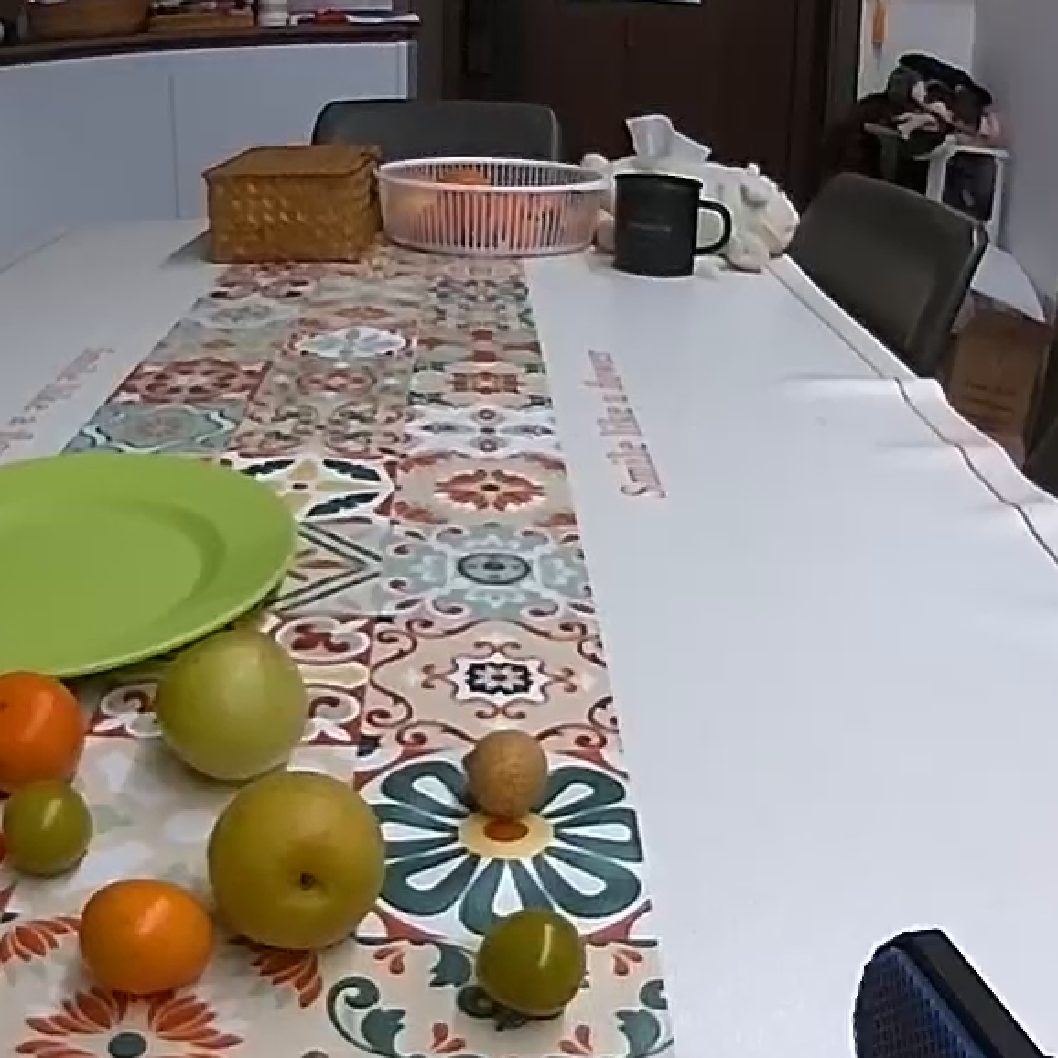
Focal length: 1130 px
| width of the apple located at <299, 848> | 4.6 cm |
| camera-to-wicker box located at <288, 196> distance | 108.1 cm |
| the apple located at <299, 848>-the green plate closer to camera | the apple |
